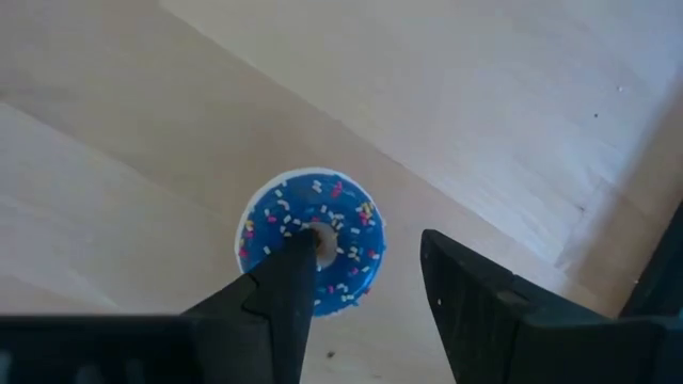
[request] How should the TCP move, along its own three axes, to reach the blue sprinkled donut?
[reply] left by 1.9 cm, up by 1.8 cm and back by 0.0 cm
